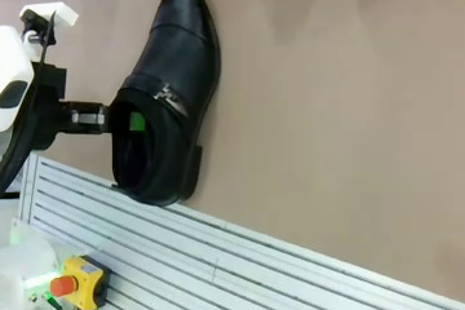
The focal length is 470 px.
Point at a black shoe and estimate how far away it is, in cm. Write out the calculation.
Location: (177, 57)
Edge pixels: (123, 82), (210, 101)
Span in pixels = sqrt((210 - 123)^2 + (101 - 82)^2) = 89 px
Physical span ≈ 10.3 cm
Depth = focal length * physical span / span in pixels = 470 * 10.3 / 89 = 54.4 cm
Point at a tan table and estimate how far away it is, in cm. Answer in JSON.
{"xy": [425, 129], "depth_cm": 42.0}
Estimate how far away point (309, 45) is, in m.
0.481
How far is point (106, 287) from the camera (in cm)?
86.5
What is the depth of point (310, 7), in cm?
47.6
